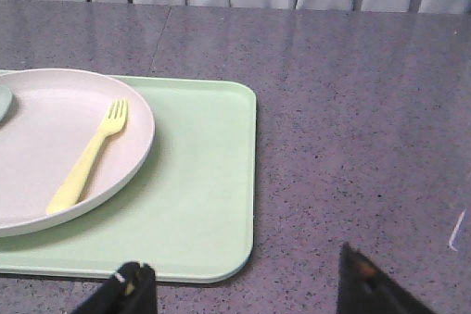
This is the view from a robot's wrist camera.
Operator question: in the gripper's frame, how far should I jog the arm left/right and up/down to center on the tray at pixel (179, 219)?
Left 4.9cm, down 9.6cm
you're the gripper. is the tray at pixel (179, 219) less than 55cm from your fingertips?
Yes
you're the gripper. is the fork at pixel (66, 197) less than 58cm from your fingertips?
Yes
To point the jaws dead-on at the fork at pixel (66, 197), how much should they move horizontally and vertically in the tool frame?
Left 13.8cm, down 7.9cm
